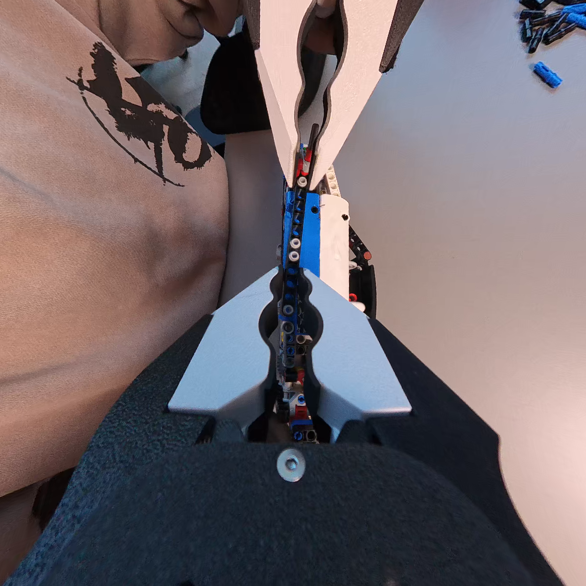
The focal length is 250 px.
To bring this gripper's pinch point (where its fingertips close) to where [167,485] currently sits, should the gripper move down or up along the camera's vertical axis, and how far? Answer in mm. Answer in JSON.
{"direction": "down", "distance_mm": 51}

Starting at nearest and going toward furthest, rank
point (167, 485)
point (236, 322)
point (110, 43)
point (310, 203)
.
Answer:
point (167, 485) → point (236, 322) → point (310, 203) → point (110, 43)

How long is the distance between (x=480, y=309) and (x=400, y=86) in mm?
223

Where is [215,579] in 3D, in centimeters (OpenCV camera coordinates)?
(-1.2, 4.3, 3.7)

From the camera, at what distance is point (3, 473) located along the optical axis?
0.552 feet

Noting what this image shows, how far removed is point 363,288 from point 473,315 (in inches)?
3.73

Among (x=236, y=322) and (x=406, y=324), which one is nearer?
(x=236, y=322)

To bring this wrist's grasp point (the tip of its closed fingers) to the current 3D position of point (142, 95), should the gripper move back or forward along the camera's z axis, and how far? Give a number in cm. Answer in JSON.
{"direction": "forward", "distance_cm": 9.9}

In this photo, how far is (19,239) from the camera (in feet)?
0.553

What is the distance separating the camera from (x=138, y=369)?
0.238 meters

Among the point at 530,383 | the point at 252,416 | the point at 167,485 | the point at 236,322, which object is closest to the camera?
the point at 167,485

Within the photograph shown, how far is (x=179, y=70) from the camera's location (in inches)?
59.36

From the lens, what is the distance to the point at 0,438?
165mm

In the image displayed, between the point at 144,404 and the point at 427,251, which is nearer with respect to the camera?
the point at 144,404

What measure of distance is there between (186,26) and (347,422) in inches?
16.52

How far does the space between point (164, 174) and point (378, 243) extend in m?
0.234

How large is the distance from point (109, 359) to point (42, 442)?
0.068 metres

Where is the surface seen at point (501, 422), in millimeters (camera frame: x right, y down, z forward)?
(157, 97, 184)

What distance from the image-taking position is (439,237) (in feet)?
0.701

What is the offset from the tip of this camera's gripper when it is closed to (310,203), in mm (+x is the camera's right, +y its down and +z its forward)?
(11, -42, 4)

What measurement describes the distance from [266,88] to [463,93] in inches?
7.73

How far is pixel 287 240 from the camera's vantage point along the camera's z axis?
15.1 centimetres

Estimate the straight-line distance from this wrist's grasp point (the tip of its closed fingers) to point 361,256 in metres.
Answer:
0.063

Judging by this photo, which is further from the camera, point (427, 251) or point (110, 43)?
point (110, 43)

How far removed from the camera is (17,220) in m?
0.167

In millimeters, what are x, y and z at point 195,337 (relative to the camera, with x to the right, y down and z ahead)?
(-34, 16, 86)

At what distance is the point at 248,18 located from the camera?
113 mm
